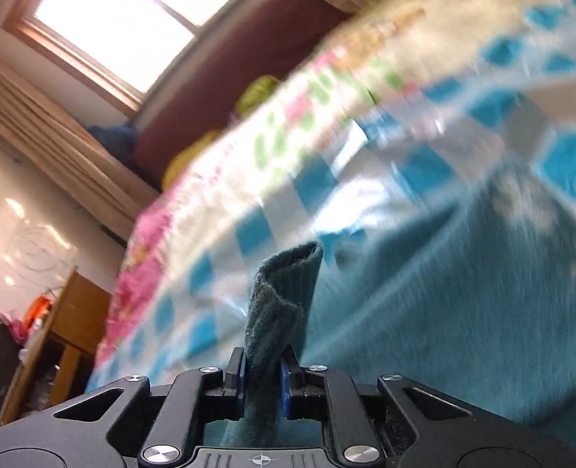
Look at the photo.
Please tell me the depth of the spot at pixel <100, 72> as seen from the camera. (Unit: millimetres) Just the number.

1994

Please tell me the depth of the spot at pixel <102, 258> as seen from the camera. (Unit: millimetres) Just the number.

2137

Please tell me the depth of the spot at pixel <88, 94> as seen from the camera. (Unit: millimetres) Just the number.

1954

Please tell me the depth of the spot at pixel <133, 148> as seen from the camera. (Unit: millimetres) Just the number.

2149

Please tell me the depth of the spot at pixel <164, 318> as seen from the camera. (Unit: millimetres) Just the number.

535

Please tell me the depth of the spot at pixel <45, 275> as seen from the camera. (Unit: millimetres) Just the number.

1692

